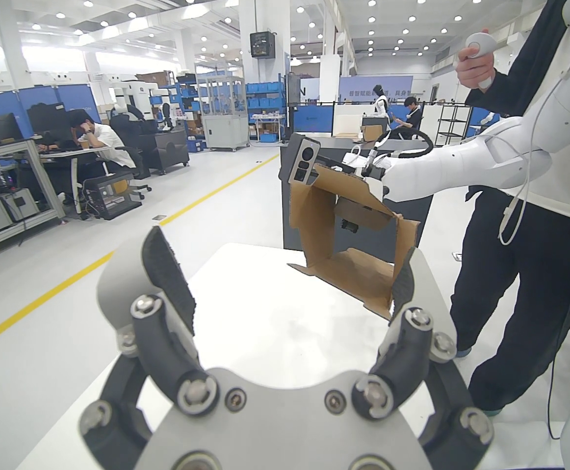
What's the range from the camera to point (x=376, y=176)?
Approximately 269 millimetres.

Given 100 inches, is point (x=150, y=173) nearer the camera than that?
No.

